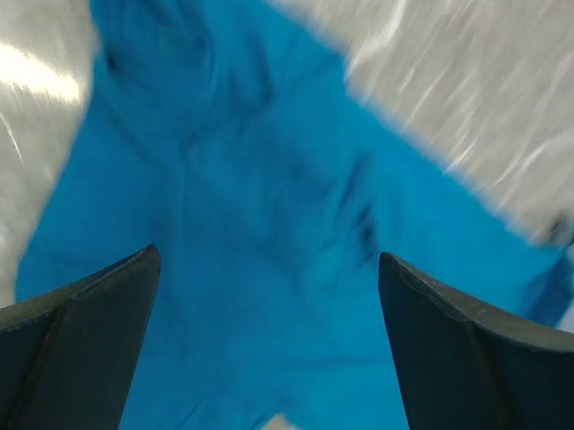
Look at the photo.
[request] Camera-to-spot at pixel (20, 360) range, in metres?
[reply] 0.071
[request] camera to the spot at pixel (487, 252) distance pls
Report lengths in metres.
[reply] 0.425
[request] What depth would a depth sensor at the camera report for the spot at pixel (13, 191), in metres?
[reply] 0.195
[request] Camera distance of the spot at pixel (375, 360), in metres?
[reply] 0.367
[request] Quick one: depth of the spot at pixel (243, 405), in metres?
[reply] 0.298
